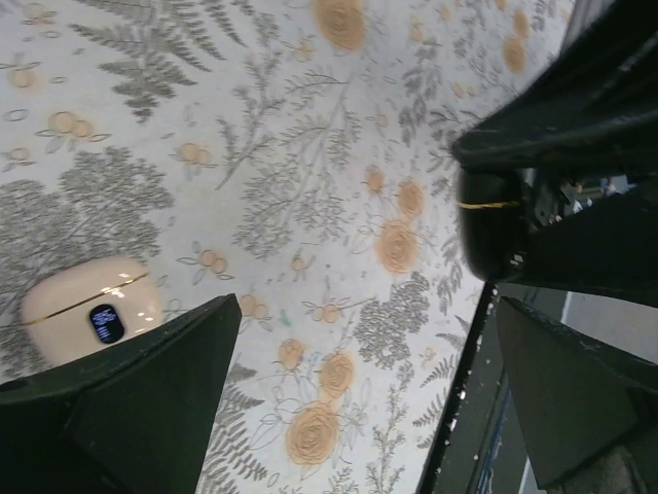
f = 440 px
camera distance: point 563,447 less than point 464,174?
yes
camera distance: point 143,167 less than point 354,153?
yes
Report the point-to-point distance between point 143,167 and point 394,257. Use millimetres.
The distance is about 183 millimetres.
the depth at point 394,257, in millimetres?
It's about 339 millimetres away.
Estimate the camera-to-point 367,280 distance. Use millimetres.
I'd say 323 millimetres.
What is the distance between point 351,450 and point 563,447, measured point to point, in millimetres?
I get 242 millimetres.
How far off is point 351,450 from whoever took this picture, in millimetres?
Somewhere near 309 millimetres.
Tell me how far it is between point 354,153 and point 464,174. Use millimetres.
Estimated: 193 millimetres.
